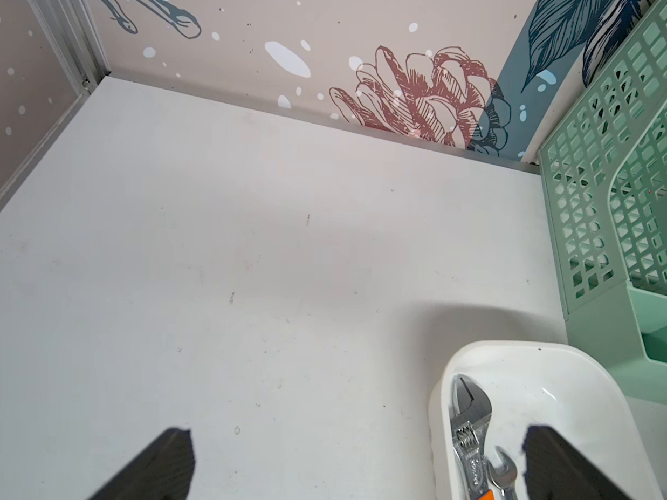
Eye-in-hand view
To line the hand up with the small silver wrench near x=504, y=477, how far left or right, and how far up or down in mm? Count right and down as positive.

125, 230

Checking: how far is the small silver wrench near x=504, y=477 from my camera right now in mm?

315

